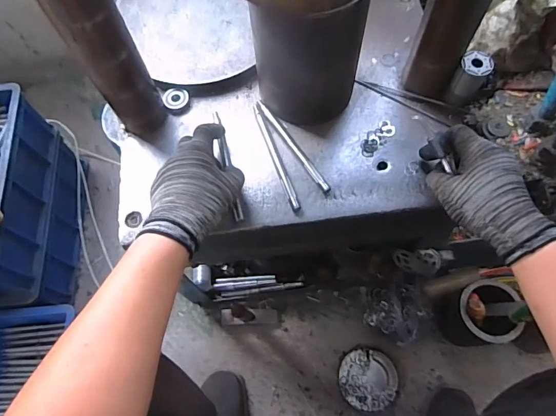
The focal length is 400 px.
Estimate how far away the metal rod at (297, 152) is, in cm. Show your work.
Opposite edges: (257, 101), (329, 191)
Physical size ~ 15.2 cm
Size in pixels = sqrt((329 - 257)**2 + (191 - 101)**2) = 115 px
Distance = focal length * physical size / size in pixels = 400 * 15.2 / 115 = 52.9 cm
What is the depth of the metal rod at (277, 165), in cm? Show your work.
Opposite edges: (255, 105), (298, 212)
Physical size ~ 15.1 cm
Size in pixels = sqrt((298 - 255)**2 + (212 - 105)**2) = 115 px
Distance = focal length * physical size / size in pixels = 400 * 15.1 / 115 = 52.5 cm
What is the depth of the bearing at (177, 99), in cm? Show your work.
Opposite edges: (162, 99), (189, 99)
Physical size ~ 3.9 cm
Size in pixels = 189 - 162 = 27 px
Distance = focal length * physical size / size in pixels = 400 * 3.9 / 27 = 57.8 cm
